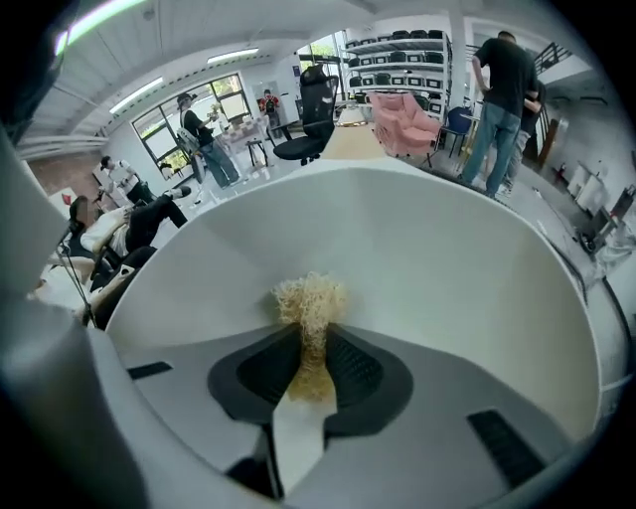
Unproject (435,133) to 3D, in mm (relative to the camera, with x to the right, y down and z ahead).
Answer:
(1275, -1249, 1079)

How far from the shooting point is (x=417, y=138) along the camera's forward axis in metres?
1.136

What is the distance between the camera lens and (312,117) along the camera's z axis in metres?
1.180

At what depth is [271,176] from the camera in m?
2.079

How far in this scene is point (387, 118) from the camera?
1142 mm

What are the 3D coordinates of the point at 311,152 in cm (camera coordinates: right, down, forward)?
(-2.8, -84.9, 114.9)

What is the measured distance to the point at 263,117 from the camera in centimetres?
179.1

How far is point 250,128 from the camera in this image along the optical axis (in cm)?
170.6

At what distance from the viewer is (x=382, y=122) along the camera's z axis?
1263 millimetres

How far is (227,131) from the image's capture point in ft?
4.993

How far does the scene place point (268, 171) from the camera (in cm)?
223.5
